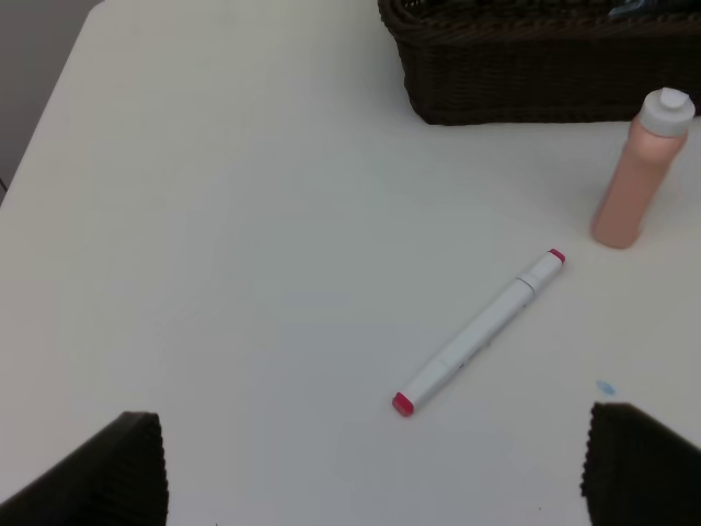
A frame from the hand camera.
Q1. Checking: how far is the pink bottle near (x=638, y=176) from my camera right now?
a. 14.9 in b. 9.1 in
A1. a

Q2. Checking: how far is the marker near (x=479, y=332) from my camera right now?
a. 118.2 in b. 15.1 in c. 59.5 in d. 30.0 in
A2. b

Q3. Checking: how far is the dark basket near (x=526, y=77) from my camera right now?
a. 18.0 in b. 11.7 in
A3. a

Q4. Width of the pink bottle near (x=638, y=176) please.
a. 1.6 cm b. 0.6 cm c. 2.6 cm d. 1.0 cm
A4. c

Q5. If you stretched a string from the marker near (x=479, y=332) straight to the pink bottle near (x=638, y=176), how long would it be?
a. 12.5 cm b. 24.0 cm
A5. a

